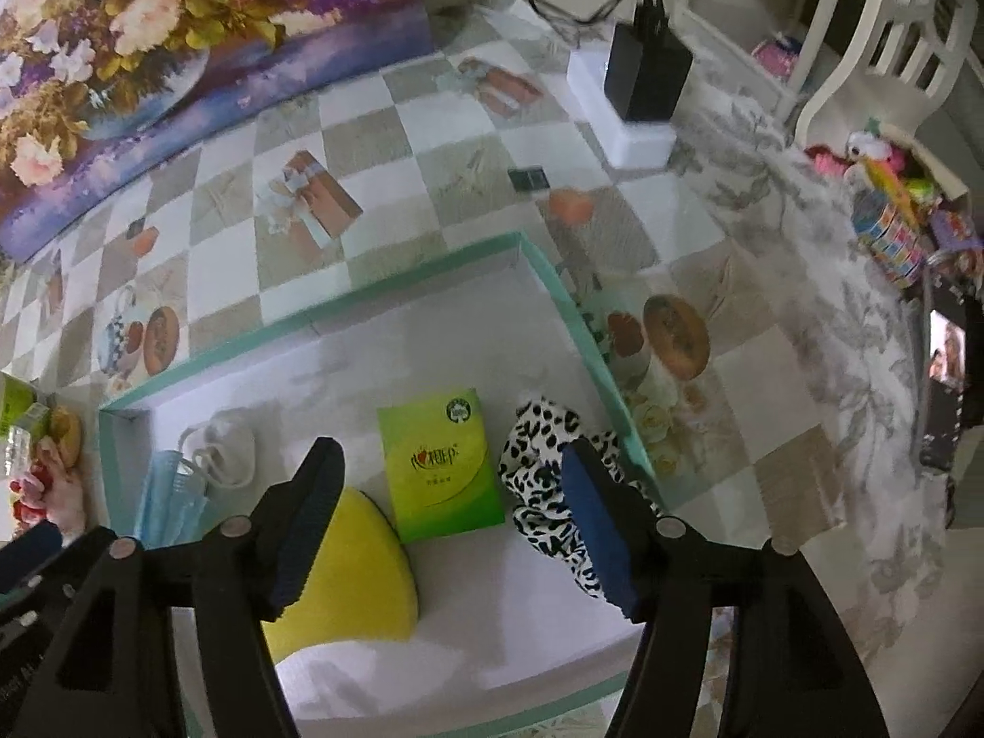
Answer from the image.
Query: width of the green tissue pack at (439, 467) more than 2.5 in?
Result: no
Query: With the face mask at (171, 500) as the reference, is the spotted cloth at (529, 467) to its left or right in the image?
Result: right
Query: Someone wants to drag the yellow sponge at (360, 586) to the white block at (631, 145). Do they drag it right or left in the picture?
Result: right
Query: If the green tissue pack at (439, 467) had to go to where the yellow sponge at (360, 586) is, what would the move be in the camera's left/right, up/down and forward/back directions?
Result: left by 1.3 in, then down by 2.0 in, then back by 0.9 in
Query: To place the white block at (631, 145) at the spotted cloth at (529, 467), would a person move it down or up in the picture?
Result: down
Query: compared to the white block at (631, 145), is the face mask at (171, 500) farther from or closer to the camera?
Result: closer
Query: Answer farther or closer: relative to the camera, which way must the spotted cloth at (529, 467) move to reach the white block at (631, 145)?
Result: farther
